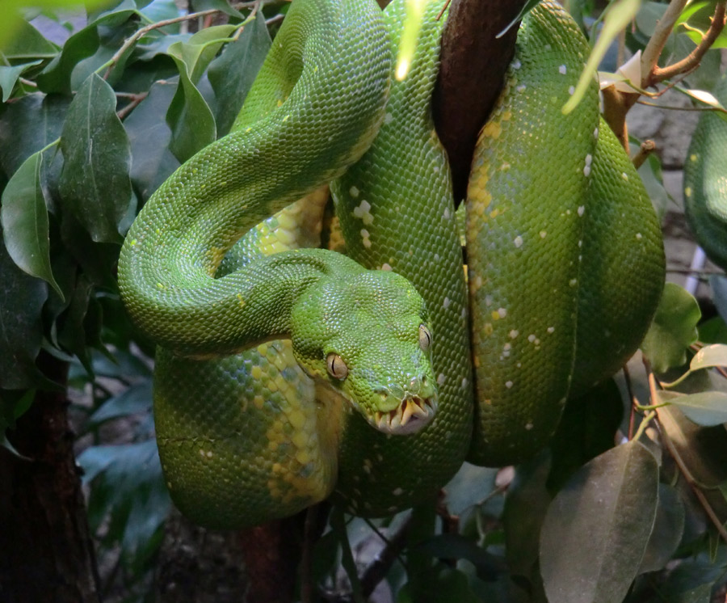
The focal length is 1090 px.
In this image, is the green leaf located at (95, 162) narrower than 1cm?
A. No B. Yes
A
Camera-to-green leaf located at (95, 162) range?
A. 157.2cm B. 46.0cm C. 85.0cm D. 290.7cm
B
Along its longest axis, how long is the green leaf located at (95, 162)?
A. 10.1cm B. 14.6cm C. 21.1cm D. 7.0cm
D
